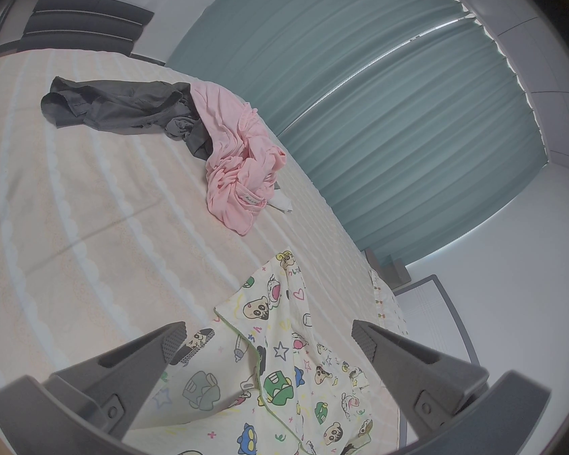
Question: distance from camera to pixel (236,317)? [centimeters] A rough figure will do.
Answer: Along the camera's viewing axis, pixel (236,317) is 22 cm out.

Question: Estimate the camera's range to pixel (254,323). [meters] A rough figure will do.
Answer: In this image, the depth of pixel (254,323) is roughly 0.23 m.

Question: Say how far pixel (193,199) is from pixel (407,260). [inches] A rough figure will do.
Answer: Between pixel (193,199) and pixel (407,260), the distance is 74 in.

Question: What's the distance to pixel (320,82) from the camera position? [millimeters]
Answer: Pixel (320,82) sits 1128 mm from the camera.

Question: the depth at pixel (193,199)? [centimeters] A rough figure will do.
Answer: From the viewpoint of this photo, pixel (193,199) is 28 cm away.

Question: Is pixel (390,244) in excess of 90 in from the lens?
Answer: Nope

